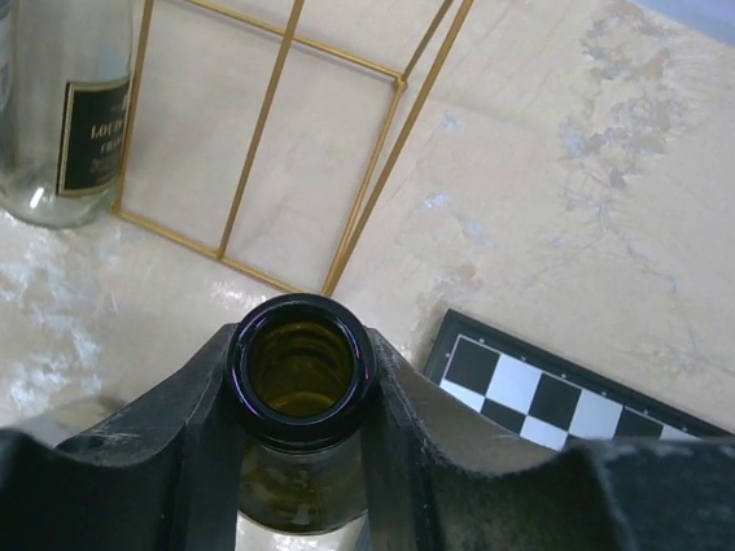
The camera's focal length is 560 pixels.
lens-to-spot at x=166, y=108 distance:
0.436 m
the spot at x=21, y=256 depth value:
0.401 m
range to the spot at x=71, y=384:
0.398 m
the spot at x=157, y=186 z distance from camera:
0.427 m
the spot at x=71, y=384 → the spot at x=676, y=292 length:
0.497 m
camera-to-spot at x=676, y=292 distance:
0.506 m
